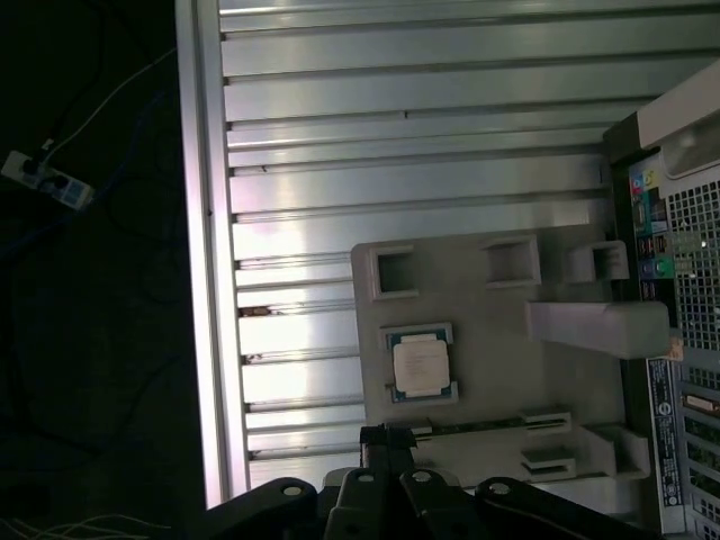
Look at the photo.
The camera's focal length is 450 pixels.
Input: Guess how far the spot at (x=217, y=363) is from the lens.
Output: 0.372 m
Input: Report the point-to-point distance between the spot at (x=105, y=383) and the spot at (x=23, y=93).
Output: 0.819 m
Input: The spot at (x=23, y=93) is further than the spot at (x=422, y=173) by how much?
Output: 0.821 m
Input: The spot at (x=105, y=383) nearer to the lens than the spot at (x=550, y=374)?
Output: No
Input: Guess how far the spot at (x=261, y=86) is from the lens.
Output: 0.380 m
